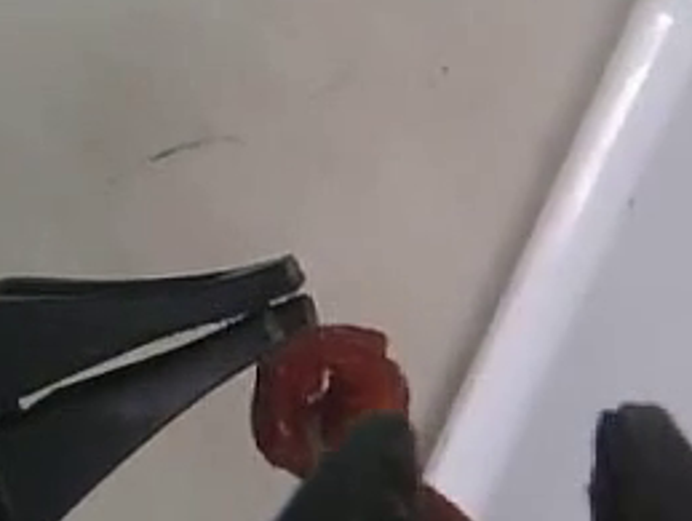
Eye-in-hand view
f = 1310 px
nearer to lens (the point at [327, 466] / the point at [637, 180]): The point at [327, 466]
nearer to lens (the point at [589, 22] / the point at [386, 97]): The point at [589, 22]
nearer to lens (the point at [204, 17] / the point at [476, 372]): The point at [476, 372]
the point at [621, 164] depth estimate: 12.9 in
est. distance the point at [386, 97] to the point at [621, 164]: 4.4 in
